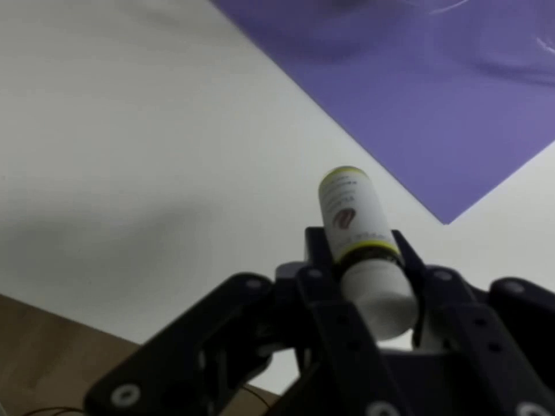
Tell me how far into the scene the small white bottle @ [354, 211] sits, measured from the camera. I need it in centimeters.
=> about 15.9 cm
Tell me the distance between the camera and the surface at [142, 197]. I need it in centimeters.
=> about 33.0 cm
the depth at the surface at [243, 292]? I need it in centimeters.
=> about 11.5 cm
